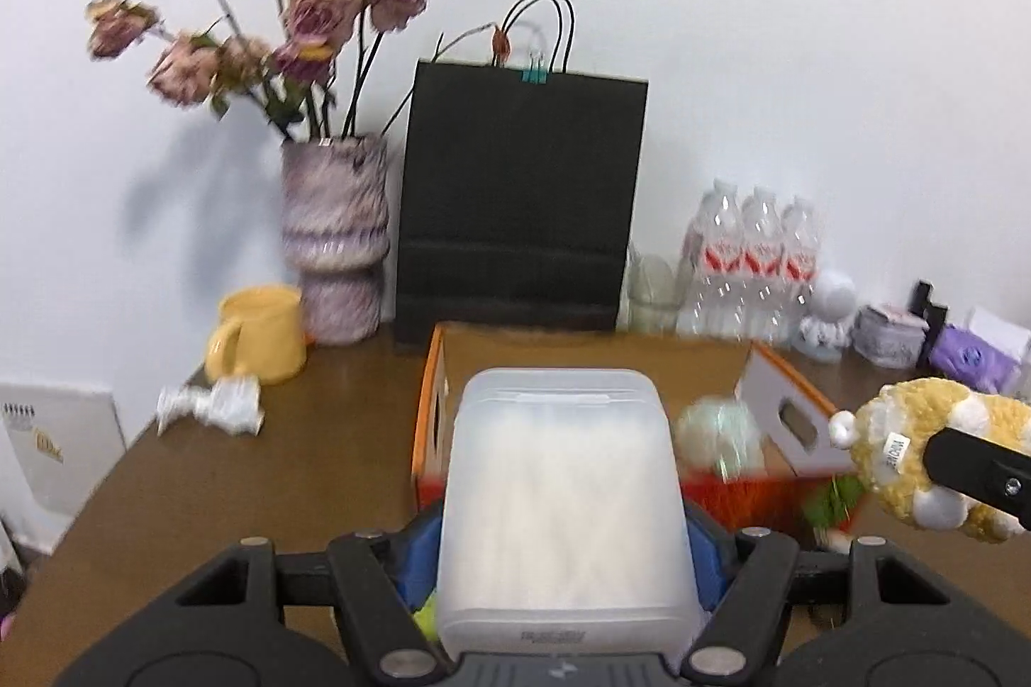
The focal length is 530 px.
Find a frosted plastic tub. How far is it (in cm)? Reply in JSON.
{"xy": [561, 507], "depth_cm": 11.8}
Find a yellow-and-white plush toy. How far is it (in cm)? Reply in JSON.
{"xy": [903, 426], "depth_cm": 21.4}
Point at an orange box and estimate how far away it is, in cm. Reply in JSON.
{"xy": [426, 429], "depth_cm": 33.1}
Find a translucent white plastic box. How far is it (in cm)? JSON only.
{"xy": [561, 636], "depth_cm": 9.9}
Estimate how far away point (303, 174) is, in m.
0.492
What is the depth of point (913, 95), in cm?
62.8
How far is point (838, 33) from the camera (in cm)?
58.1
